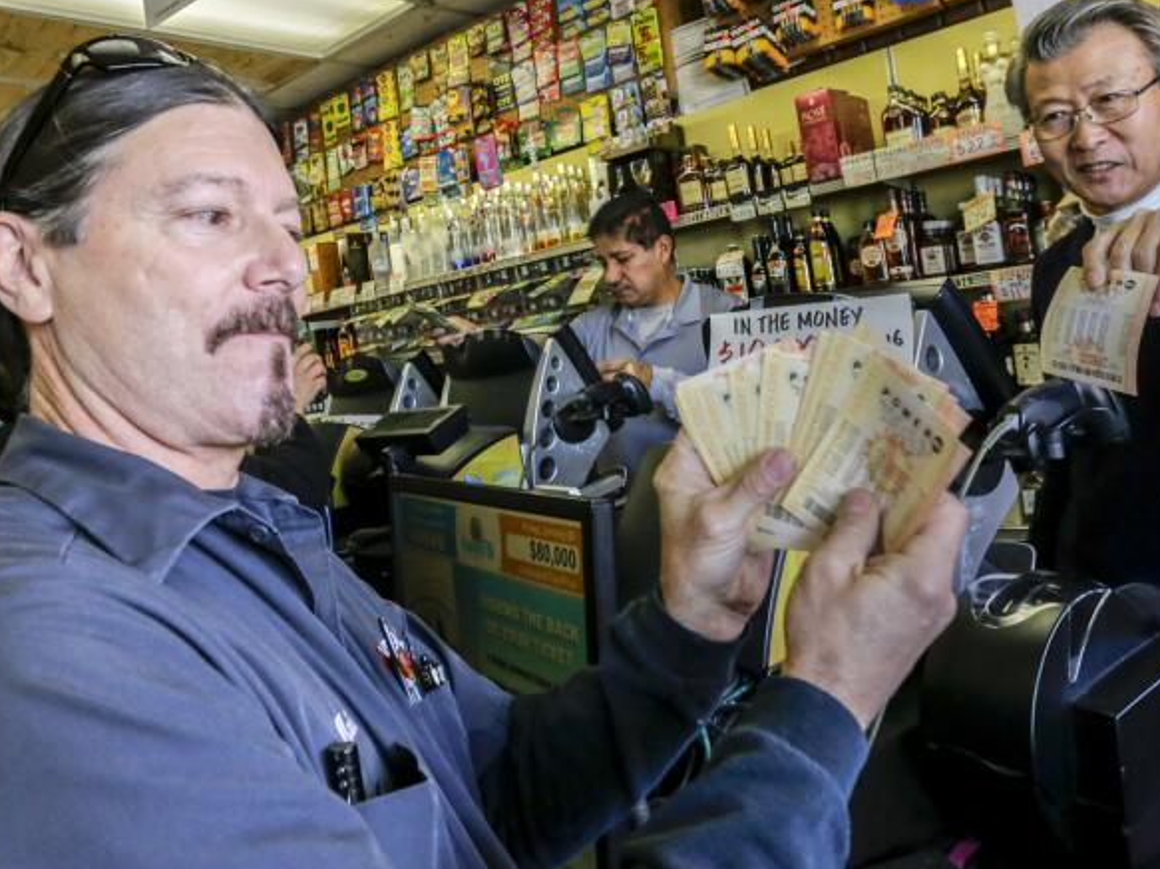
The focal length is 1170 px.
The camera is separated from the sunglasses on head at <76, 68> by eighty-one centimetres.
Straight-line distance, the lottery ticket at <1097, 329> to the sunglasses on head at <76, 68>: seventy-eight centimetres.
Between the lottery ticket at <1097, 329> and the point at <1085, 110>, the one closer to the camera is the lottery ticket at <1097, 329>.
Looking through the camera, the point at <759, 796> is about sixty-two centimetres away.
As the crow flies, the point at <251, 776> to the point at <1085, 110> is one hundred eleven centimetres.
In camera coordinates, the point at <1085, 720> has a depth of eighty-two centimetres.
